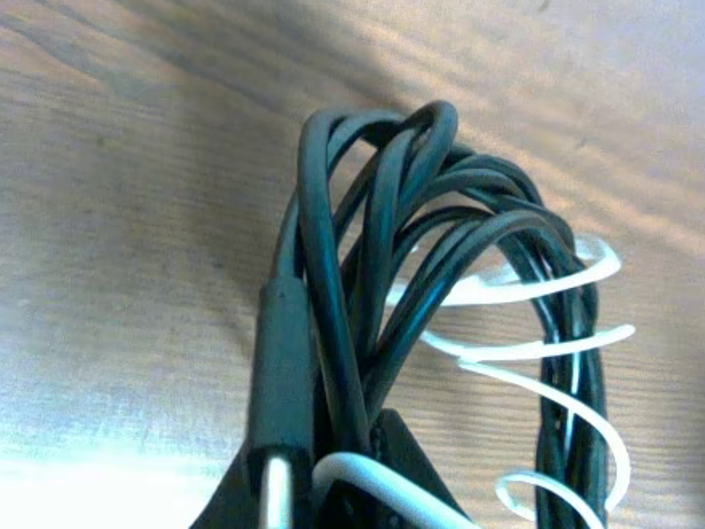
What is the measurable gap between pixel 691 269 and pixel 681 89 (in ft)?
0.401

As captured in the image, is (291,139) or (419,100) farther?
(419,100)

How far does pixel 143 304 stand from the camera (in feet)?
0.643

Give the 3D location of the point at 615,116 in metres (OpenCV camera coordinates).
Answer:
(0.161, -0.091, 0.324)

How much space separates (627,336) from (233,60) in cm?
26.0

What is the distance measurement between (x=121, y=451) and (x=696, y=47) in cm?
43.2

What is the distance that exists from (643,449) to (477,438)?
11.9 cm

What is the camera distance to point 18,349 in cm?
17.7

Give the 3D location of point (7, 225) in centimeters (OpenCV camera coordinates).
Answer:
(-12.3, -1.4, 17.8)

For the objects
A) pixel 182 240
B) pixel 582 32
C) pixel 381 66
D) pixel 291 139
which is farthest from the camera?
pixel 582 32

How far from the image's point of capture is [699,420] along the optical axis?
331mm

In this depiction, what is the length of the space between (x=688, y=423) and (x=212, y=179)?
31.5 centimetres

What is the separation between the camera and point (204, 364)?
0.204 meters

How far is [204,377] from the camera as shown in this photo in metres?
0.203

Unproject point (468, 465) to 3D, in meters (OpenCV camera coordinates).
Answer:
(0.055, 0.096, 0.253)

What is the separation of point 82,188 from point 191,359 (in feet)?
0.251

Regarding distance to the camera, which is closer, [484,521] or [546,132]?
[484,521]

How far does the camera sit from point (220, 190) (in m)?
0.213

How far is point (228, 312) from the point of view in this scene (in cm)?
21.0

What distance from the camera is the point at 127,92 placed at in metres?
0.200

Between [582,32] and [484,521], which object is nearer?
[484,521]

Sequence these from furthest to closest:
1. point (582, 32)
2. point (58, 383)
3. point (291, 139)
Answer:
point (582, 32), point (291, 139), point (58, 383)

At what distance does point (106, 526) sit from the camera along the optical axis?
0.602 feet
